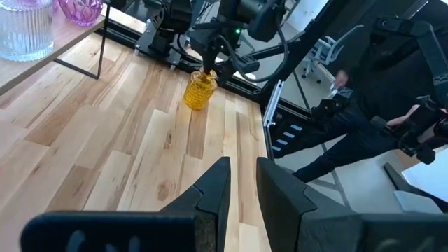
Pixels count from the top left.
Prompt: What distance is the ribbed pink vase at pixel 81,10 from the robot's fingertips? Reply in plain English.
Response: The ribbed pink vase at pixel 81,10 is 39.5 centimetres away.

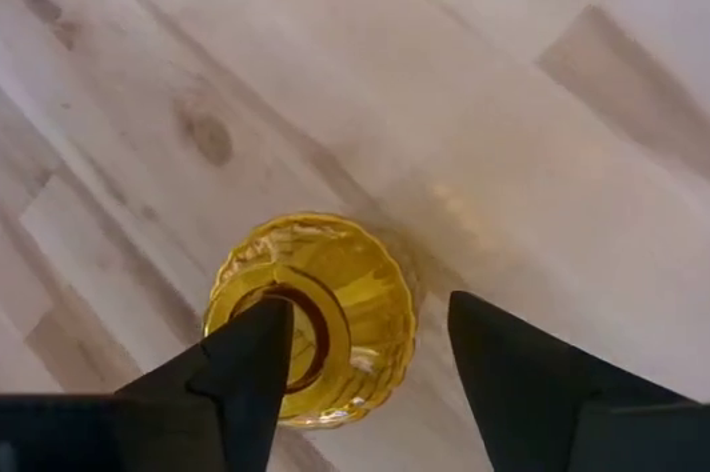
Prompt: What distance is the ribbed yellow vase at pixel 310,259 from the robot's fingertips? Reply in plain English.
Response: The ribbed yellow vase at pixel 310,259 is 2.2 centimetres away.

